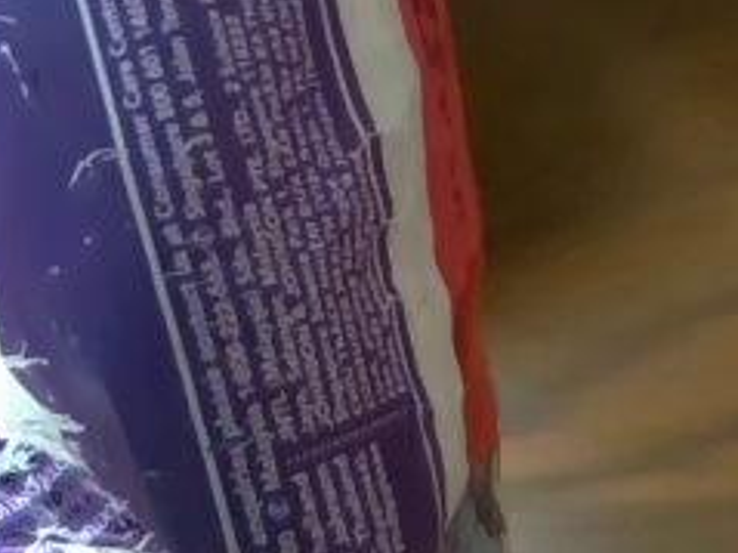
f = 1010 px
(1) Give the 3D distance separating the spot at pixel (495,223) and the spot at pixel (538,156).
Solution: 1.5 cm
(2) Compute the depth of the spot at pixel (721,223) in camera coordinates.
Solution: 18.1 cm
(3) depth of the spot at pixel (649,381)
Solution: 18.6 cm
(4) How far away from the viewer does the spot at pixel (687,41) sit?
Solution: 17.9 cm
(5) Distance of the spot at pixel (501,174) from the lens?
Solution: 18.6 cm
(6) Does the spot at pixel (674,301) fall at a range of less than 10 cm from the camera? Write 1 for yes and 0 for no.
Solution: 0
